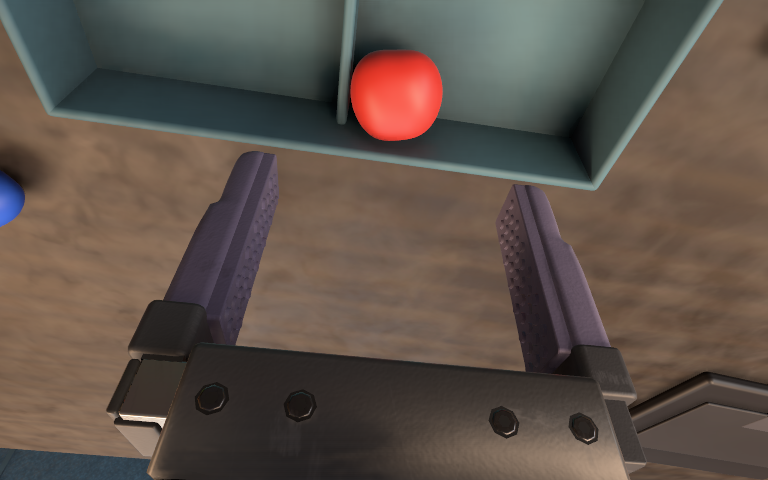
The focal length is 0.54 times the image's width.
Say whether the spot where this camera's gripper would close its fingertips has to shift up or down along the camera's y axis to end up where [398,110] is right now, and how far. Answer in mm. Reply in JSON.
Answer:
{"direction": "up", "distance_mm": 40}

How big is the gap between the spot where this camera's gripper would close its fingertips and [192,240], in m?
0.06

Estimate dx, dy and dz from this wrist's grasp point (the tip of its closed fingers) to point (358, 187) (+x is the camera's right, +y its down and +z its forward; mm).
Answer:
(-19, -19, 149)

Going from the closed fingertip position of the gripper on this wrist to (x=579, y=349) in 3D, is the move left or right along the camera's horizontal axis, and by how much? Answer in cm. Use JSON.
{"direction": "right", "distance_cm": 3.8}

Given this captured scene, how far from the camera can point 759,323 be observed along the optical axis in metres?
0.38

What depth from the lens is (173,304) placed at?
0.08m

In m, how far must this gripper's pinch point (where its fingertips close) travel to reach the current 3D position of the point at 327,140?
0.08

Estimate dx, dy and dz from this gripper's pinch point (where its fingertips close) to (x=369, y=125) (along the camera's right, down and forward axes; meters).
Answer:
(-0.009, -0.037, 0.063)

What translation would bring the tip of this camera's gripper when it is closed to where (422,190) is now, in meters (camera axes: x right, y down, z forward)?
(0.022, -0.017, 0.149)

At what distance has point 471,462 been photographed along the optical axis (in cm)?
6.1

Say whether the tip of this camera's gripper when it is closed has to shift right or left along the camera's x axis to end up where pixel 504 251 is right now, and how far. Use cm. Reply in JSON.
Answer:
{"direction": "right", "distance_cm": 3.3}

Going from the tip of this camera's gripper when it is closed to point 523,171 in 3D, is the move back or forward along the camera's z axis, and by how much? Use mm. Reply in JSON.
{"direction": "forward", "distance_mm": 77}

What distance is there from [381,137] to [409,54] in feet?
0.12

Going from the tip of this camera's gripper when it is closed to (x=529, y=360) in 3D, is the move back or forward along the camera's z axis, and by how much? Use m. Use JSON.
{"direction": "back", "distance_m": 0.028}

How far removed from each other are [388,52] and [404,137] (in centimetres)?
3.7

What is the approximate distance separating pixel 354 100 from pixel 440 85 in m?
0.04

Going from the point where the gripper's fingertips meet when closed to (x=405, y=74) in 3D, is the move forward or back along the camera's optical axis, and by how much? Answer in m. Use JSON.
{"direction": "forward", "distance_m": 0.046}

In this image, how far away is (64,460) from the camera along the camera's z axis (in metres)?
2.10

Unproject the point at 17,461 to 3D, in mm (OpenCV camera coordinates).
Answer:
(-1785, 1079, 2068)

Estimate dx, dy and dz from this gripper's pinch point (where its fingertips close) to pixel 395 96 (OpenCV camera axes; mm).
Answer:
(2, -45, 49)
